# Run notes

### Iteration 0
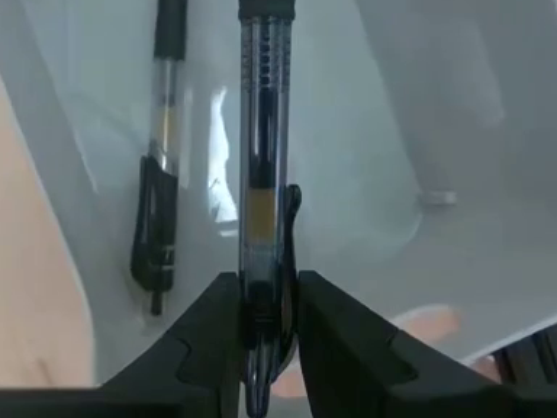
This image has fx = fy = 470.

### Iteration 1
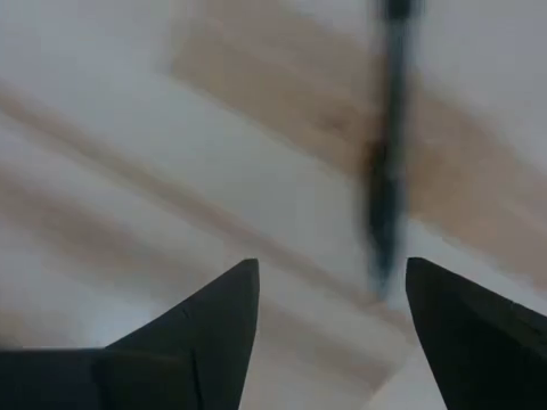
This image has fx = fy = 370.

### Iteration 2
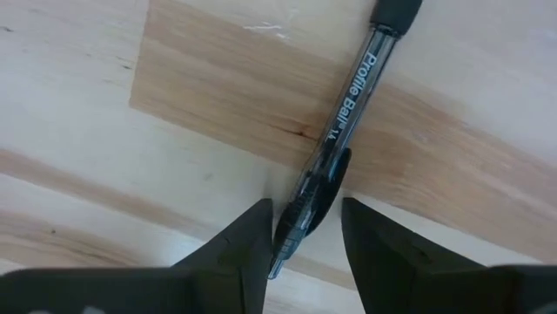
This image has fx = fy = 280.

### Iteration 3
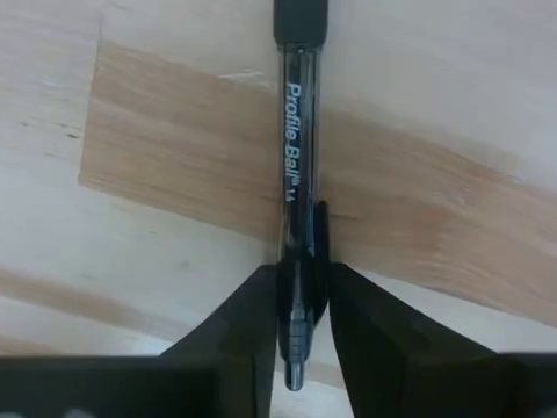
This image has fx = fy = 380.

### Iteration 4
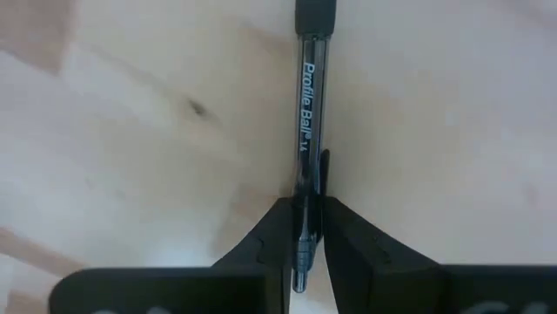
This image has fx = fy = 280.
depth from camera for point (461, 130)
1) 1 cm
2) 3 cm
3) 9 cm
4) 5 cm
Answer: 3) 9 cm
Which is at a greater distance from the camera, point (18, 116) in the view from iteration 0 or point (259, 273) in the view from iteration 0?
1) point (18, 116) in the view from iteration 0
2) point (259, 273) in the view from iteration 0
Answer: 1) point (18, 116) in the view from iteration 0
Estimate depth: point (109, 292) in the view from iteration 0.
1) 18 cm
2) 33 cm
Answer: 1) 18 cm
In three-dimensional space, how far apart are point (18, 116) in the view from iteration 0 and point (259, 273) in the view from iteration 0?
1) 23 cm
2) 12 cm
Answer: 2) 12 cm
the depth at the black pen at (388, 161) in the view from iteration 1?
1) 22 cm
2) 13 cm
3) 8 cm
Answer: 2) 13 cm
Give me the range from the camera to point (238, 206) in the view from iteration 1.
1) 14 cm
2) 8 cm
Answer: 1) 14 cm
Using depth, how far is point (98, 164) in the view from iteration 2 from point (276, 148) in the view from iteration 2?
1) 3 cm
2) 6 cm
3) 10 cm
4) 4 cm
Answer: 2) 6 cm
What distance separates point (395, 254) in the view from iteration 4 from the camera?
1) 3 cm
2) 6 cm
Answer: 2) 6 cm
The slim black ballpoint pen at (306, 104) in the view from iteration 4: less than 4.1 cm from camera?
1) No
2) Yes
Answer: 1) No
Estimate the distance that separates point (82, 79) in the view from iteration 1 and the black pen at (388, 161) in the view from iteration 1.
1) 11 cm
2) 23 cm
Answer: 1) 11 cm
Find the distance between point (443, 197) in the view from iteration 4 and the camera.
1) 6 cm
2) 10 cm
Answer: 2) 10 cm
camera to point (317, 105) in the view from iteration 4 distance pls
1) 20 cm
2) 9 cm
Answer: 2) 9 cm
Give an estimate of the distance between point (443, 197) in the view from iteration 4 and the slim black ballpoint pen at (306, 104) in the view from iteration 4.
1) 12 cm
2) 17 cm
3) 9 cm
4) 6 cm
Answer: 4) 6 cm
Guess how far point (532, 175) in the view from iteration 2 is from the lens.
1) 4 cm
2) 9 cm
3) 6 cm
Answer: 2) 9 cm
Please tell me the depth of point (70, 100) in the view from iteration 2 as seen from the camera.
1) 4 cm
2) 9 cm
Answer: 2) 9 cm
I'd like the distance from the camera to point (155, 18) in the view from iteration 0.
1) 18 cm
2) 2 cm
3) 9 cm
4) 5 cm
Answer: 1) 18 cm
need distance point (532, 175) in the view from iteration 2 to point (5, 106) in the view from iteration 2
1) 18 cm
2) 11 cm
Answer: 1) 18 cm
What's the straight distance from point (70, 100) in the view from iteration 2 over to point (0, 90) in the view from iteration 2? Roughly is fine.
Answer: 2 cm.
